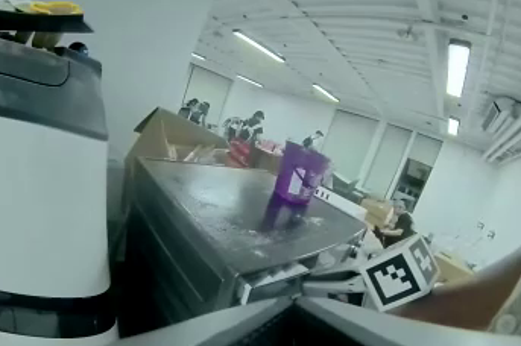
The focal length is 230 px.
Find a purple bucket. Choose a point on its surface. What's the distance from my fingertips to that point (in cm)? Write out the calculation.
Where the fingertips would meet: pixel (306, 289), depth: about 11.0 cm
Purple bucket: pixel (303, 169), depth: about 71.2 cm
Ahead = object depth - fingertip depth = 71.2 - 11.0 = 60.2 cm
Right of the fingertips: about 3.1 cm
Down from the fingertips: about -10.0 cm
Total distance = sqrt(ahead^2 + right^2 + down^2) = sqrt(60.2^2 + 3.1^2 + (-10.0)^2) = 61.1 cm
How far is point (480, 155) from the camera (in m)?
4.12
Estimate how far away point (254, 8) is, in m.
2.99
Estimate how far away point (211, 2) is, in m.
1.37
